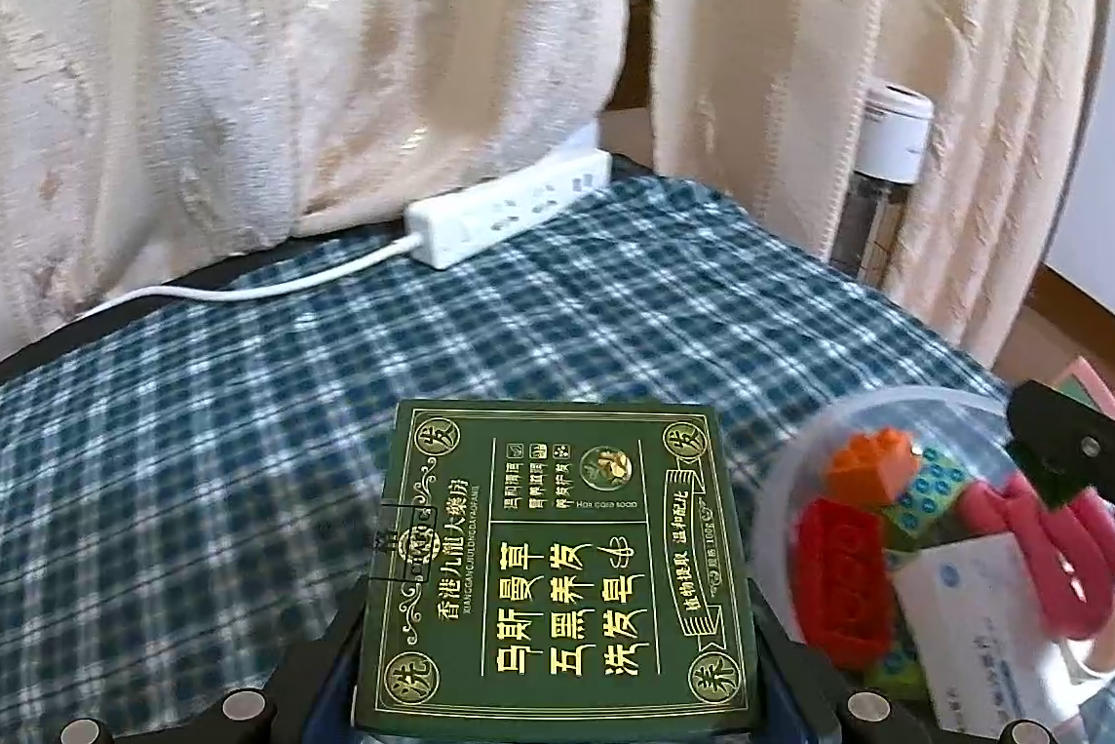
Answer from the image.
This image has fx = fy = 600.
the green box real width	6.3 centimetres
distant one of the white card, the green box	the white card
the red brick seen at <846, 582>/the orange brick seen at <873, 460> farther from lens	the orange brick
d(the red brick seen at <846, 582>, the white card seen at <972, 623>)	5.1 centimetres
